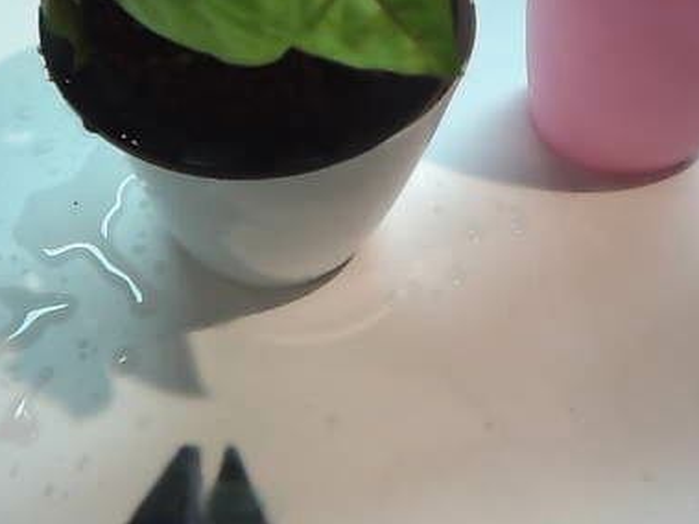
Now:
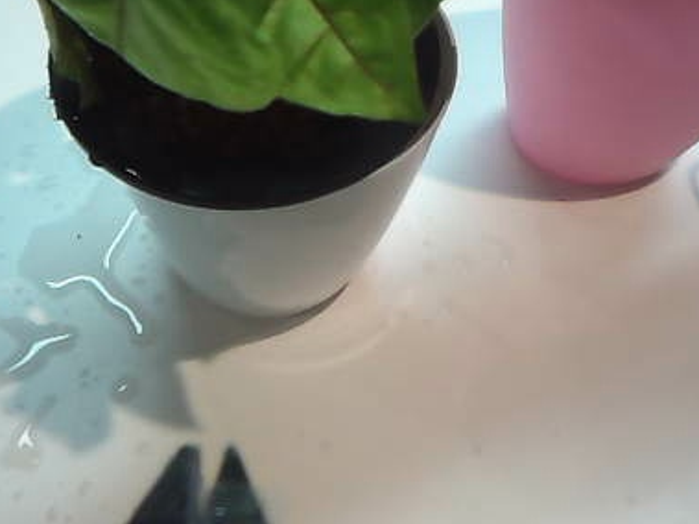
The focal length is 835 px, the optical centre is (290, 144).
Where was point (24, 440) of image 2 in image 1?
[21, 411]
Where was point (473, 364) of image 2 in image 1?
[484, 336]
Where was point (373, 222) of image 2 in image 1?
[384, 191]
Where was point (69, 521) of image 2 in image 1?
[67, 496]
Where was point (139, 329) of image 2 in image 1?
[139, 298]
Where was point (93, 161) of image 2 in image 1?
[88, 128]
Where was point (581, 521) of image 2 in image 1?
[595, 498]
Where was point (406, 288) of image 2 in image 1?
[415, 258]
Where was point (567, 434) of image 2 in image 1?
[580, 408]
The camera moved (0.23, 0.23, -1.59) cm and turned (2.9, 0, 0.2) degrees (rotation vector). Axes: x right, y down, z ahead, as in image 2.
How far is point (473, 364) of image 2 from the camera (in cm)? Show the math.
Same point in image 1: (484, 336)
Lens distortion: small
With the camera's turn undone = (484, 336) rotated by (-2.9, 0, -0.2) degrees = (487, 380)
Parallax in y = 380 - 364 = 16 px
Pixels from centre = 380 - 144 = 236 px
Depth = (focal length * move down - pixels from centre * move ahead) / parallax = (835 * 0.23 - 236 * (-1.59)) / 16 = (192.05 - (-375.24)) / 16 = 567.29 / 16 = 35.5 cm
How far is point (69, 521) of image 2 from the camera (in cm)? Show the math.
Same point in image 1: (67, 496)
Lens distortion: small
With the camera's turn undone = (67, 496) rotated by (-2.9, 0, -0.2) degrees = (63, 548)
Parallax in y = 548 - 521 = 27 px
Pixels from centre = 548 - 144 = 404 px
Depth = (focal length * move down - pixels from centre * move ahead) / parallax = (835 * 0.23 - 404 * (-1.59)) / 27 = (192.05 - (-642.36)) / 27 = 834.41 / 27 = 30.9 cm
